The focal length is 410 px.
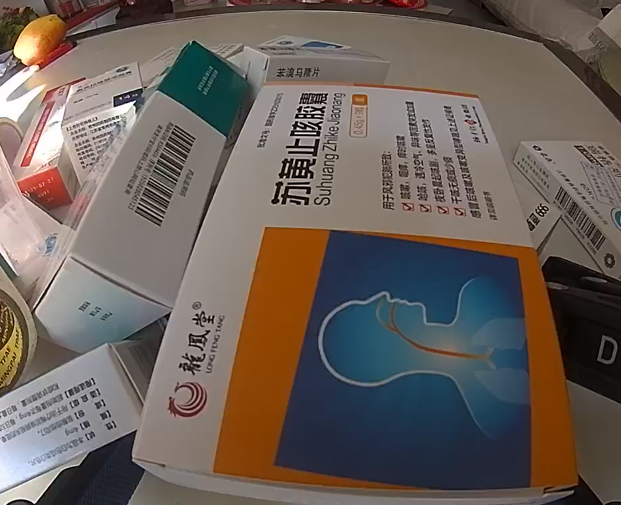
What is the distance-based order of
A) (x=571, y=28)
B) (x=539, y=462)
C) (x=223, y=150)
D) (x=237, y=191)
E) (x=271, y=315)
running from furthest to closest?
(x=571, y=28) → (x=223, y=150) → (x=237, y=191) → (x=271, y=315) → (x=539, y=462)

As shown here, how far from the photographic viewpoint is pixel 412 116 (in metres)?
0.121

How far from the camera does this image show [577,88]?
314 mm

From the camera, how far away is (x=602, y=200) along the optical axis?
164 millimetres

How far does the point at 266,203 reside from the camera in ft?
0.311

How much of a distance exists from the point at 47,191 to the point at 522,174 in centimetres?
24.8

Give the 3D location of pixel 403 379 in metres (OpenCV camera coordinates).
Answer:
(0.015, 0.021, 0.065)

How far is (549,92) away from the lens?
0.960ft

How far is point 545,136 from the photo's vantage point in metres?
0.235

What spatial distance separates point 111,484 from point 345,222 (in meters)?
0.079

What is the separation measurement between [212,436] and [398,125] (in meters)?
0.098

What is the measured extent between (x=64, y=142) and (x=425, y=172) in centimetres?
16.3

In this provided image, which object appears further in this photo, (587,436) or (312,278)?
(587,436)

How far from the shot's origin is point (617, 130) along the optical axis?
0.259 meters

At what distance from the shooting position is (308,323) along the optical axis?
0.073m

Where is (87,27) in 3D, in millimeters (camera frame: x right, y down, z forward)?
(-1311, -1384, 1930)

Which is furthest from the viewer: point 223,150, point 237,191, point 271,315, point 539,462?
point 223,150

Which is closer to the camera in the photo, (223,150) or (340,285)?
(340,285)

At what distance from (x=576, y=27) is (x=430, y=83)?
4.823 feet

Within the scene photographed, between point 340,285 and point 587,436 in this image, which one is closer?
point 340,285

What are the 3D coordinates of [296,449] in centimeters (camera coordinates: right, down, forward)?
(-0.2, 3.0, 5.7)

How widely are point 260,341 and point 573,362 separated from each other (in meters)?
0.068

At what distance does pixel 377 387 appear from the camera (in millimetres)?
64
